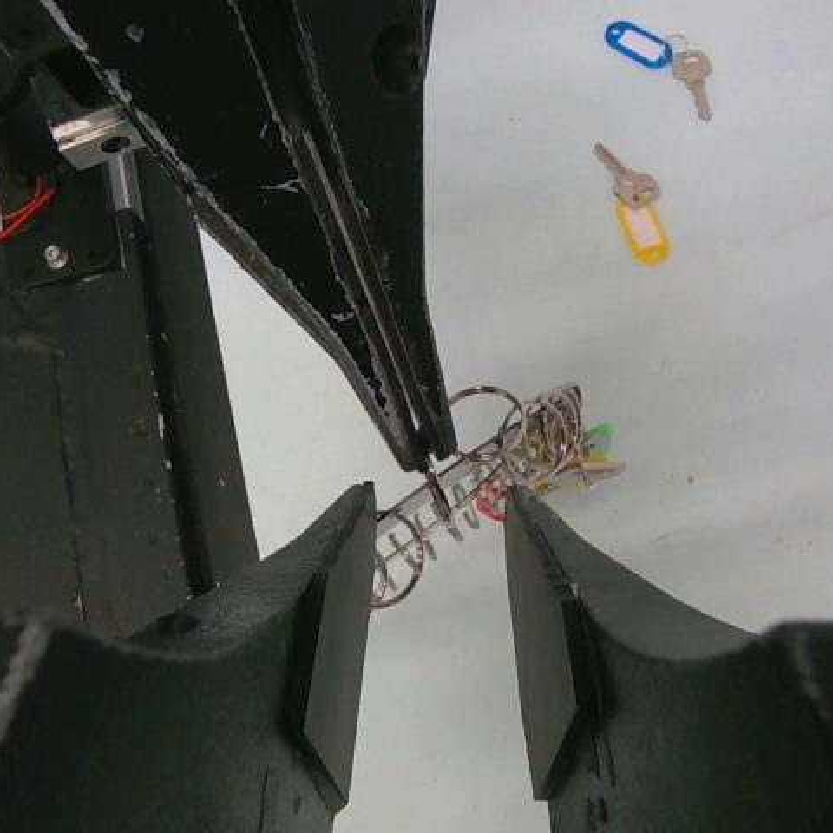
Question: A crop window starts centred on the image; to move it farther from the yellow-tagged key at (642,226), should it slide left or right?
Answer: left

Question: If you crop this photo a little at a time from the bottom edge, which of the yellow-tagged key at (642,226) or the blue-tagged key at (639,44) gets cut off first?
Answer: the yellow-tagged key

